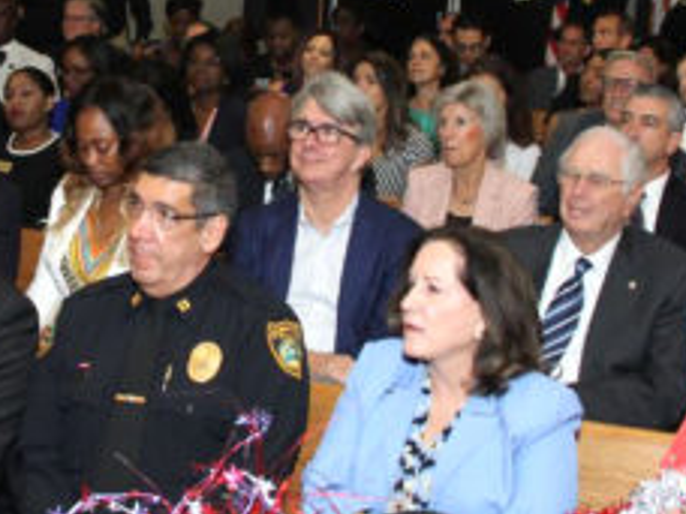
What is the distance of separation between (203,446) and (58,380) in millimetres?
350

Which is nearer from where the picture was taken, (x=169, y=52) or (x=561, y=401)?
(x=561, y=401)

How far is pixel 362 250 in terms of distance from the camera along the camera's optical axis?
3.82 m

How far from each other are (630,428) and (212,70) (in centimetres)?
403

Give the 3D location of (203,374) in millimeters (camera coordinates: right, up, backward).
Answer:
(-282, -234, -2893)

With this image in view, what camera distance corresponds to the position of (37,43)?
9667mm

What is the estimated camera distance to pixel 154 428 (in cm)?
288

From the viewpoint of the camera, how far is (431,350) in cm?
261

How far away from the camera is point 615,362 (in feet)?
11.4

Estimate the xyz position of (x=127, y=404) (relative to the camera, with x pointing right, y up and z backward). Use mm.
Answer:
(-433, -295, -2888)

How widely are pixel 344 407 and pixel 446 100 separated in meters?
2.22

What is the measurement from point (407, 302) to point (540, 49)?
928cm

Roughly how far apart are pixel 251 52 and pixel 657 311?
22.6 ft

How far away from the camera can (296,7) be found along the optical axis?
35.8 ft

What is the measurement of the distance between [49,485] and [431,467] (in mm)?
816

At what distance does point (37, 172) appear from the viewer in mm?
5383

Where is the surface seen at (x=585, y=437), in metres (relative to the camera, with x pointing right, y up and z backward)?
(0.48, -0.36, -2.97)

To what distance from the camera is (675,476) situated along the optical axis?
1825mm

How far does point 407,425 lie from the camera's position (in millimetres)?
2702
